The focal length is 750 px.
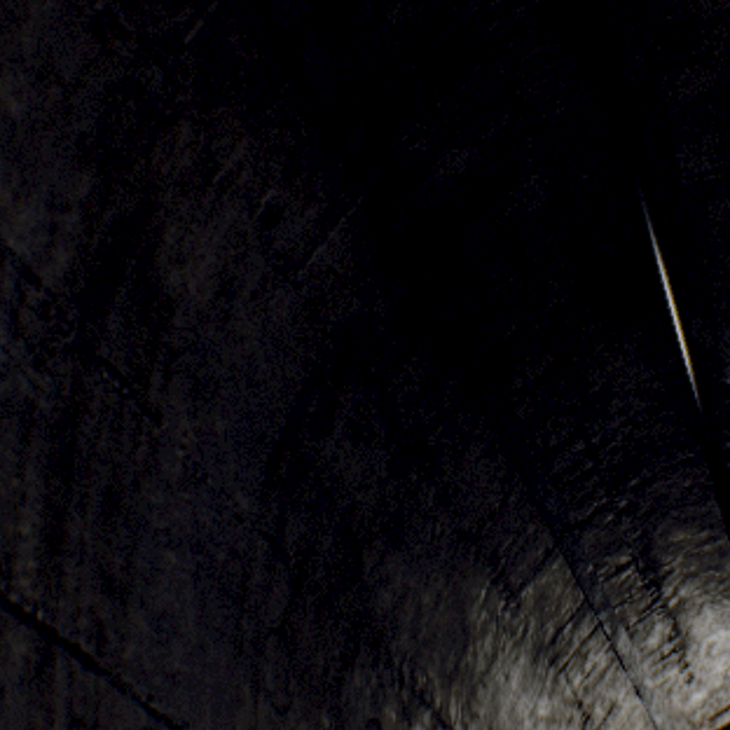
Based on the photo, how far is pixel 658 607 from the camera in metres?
1.82

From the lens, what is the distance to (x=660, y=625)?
187cm

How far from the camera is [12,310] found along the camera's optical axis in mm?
940

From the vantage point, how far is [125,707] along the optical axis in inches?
39.9

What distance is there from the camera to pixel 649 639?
190 cm

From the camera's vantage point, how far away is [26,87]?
0.92 meters

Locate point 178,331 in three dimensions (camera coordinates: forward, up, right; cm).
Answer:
(108, 5, -23)

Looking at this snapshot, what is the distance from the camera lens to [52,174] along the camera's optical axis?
953 mm

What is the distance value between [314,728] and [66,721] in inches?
18.7

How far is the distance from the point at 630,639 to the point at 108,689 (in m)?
1.38

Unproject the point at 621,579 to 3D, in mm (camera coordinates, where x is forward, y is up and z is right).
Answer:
(1735, -523, 633)

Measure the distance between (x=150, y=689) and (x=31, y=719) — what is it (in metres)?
0.17

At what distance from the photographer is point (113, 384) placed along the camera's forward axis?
1.03 m

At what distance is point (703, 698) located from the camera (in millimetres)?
2115

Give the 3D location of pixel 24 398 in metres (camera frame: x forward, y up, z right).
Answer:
(0.95, -0.04, -0.37)
